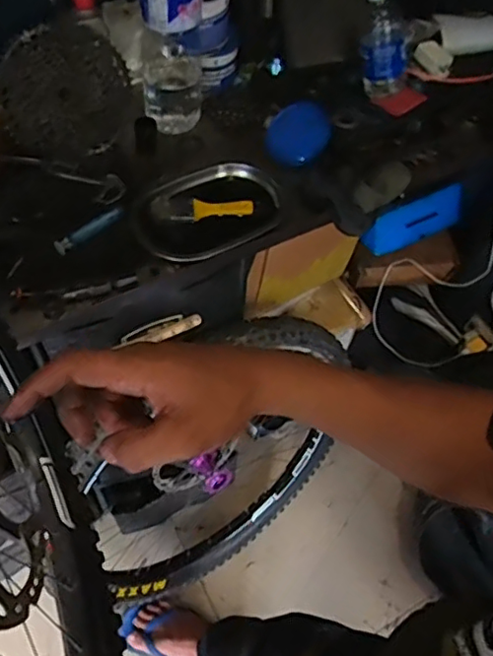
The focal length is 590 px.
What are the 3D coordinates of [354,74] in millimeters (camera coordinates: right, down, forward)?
(171, -404, 929)

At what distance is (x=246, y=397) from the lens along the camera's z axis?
378mm

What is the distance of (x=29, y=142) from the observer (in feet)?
2.83

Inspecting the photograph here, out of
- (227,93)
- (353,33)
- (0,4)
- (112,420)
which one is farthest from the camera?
(227,93)

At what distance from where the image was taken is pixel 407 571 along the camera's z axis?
1.43 m

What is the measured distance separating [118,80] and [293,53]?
1.023 feet

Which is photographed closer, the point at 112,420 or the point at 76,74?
the point at 112,420

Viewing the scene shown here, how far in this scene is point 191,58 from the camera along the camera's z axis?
89.8cm

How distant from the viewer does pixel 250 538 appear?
1.41m

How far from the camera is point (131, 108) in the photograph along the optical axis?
2.922 ft

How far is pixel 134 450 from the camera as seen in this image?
35.8 cm

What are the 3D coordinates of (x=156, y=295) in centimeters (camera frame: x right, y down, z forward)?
(-12.5, -4.4, 80.8)

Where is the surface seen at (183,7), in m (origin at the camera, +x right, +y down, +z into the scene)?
(-0.085, -0.435, 0.773)

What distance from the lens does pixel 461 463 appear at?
16.66 inches

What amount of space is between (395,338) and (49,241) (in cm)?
88.1

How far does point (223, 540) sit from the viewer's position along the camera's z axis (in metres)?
1.38

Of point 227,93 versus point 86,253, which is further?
point 227,93

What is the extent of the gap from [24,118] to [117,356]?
634mm

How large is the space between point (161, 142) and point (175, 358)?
66.0 centimetres

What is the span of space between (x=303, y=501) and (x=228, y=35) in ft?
3.42

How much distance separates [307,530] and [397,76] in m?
1.03

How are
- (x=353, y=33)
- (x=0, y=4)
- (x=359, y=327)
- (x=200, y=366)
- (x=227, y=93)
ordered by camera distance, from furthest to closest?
(x=359, y=327)
(x=227, y=93)
(x=353, y=33)
(x=0, y=4)
(x=200, y=366)

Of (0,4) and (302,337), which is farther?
(302,337)
